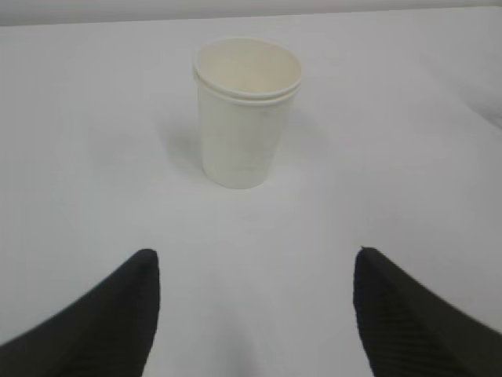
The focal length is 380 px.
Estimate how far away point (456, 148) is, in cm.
35.3
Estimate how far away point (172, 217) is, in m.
0.251
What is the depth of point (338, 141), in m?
0.338
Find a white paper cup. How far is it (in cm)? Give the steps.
Pixel: (248, 78)
Opposite edges: (247, 38), (247, 187)
Apparent size = 187 - 38 = 149 px
Actual size: about 10.3 cm
Depth = focal length * actual size / apparent size = 380 * 10.3 / 149 = 26.3 cm
